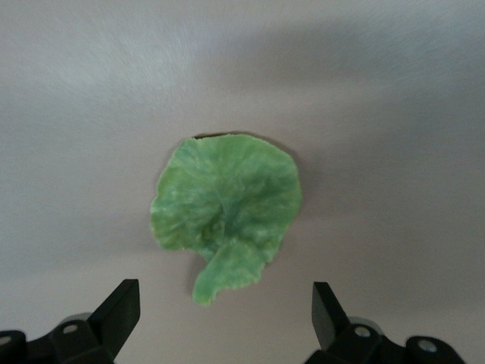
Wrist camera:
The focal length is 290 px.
[request] Determine the axial distance between the fingertips and the lettuce located at (226,208). Reply in plain English.
[reply] Roughly 6.2 cm.
[request] How far apart sideways are the gripper tips and the lettuce located at (226,208), and in what direction? Reply in plain English.
[reply] 0.4 cm to the left, roughly.
